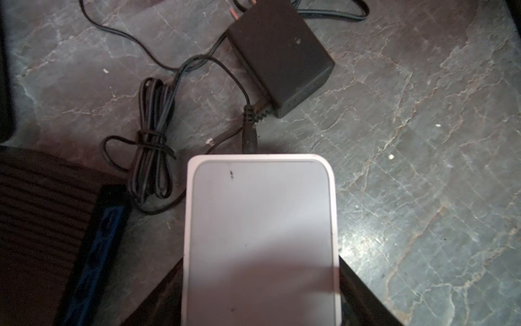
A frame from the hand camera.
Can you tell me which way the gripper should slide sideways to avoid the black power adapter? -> left
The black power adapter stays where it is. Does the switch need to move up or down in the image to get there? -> up
